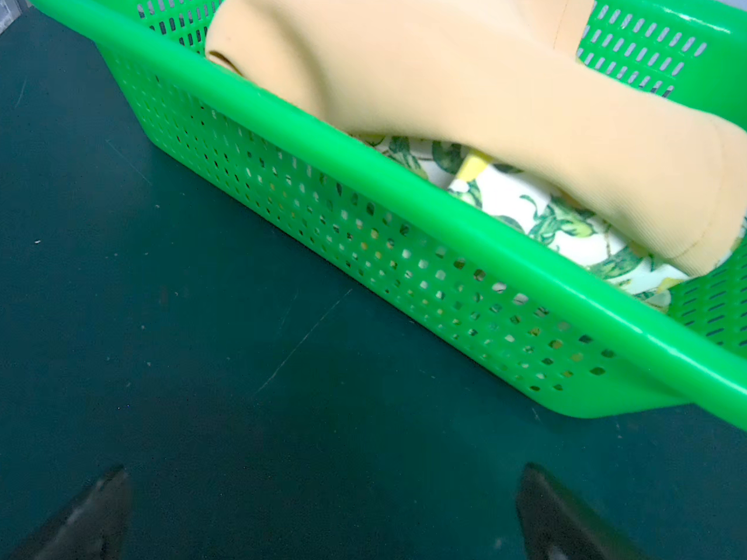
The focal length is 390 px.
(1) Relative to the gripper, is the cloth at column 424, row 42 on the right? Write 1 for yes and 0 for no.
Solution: 1
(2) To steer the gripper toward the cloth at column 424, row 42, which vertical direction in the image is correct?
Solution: up
